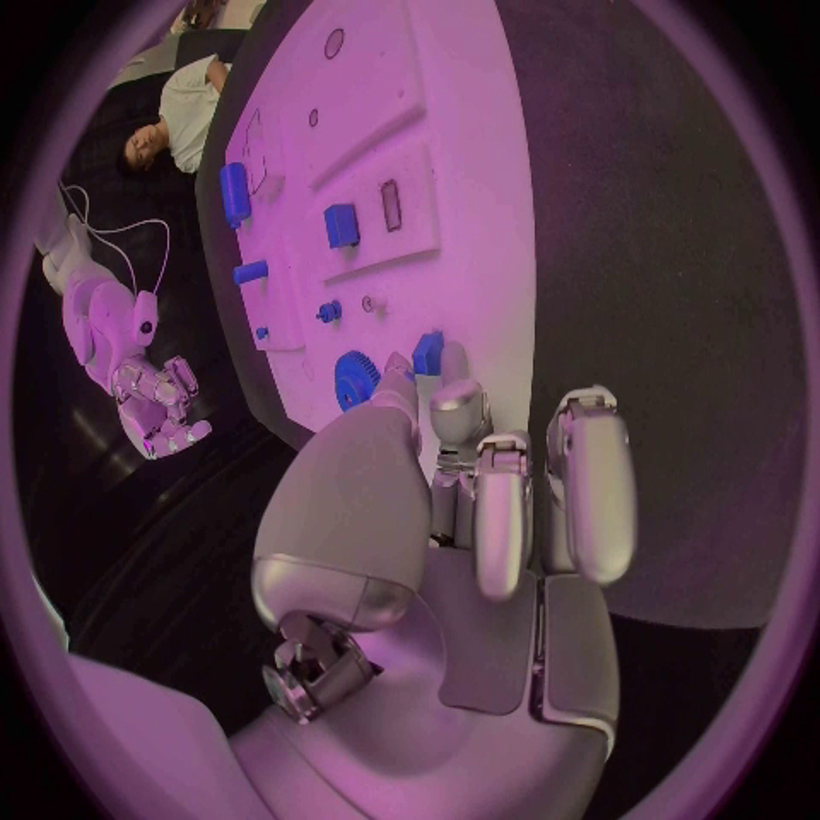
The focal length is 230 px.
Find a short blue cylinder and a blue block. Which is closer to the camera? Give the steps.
Short blue cylinder: at (238, 200), depth: about 18.8 cm
Blue block: at (340, 221), depth: about 12.8 cm
Depths: 12.8 < 18.8
Closer: blue block
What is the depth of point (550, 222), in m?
0.089
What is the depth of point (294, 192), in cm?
16.4
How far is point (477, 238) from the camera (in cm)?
11.1
